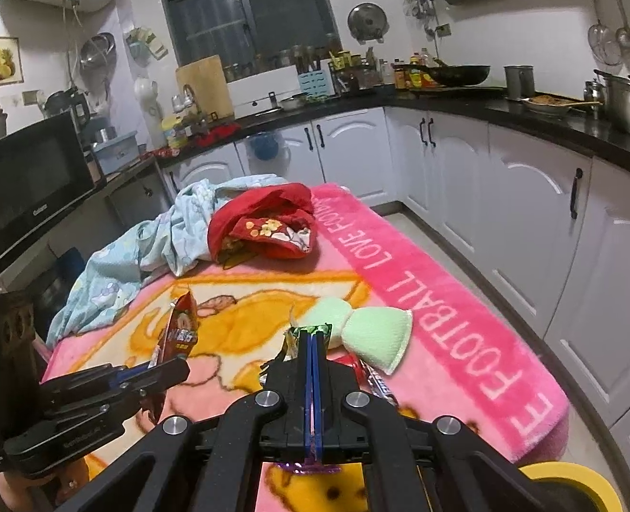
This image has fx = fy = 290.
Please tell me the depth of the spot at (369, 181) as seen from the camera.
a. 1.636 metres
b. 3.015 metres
a
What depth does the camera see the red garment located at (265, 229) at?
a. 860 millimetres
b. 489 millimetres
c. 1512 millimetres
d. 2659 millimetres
b
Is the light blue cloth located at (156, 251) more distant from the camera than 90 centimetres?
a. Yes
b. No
b
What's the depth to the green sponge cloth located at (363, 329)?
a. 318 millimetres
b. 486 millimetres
a
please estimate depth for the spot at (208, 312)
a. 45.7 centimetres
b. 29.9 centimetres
a
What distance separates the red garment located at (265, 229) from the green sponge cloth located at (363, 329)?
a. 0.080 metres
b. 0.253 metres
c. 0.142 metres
b
